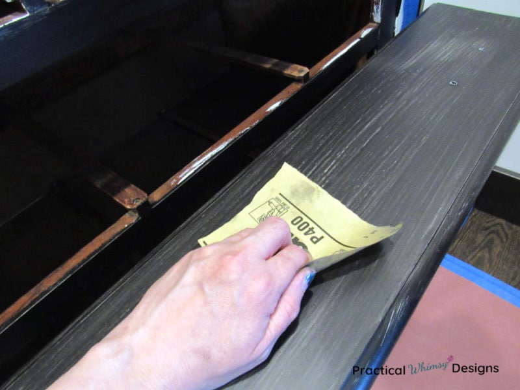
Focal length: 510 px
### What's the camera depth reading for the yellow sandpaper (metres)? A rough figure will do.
The camera is 0.40 m from the yellow sandpaper.

